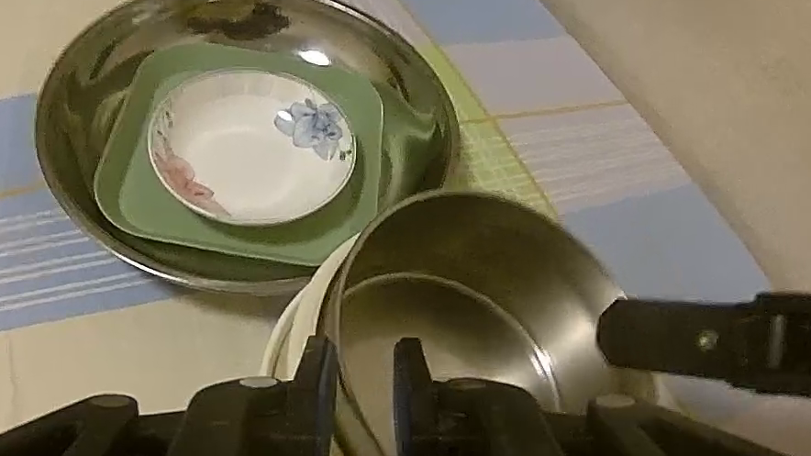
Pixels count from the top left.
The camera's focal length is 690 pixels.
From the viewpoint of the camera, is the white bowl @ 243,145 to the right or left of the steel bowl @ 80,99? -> right
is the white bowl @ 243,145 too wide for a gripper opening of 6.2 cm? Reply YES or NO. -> YES
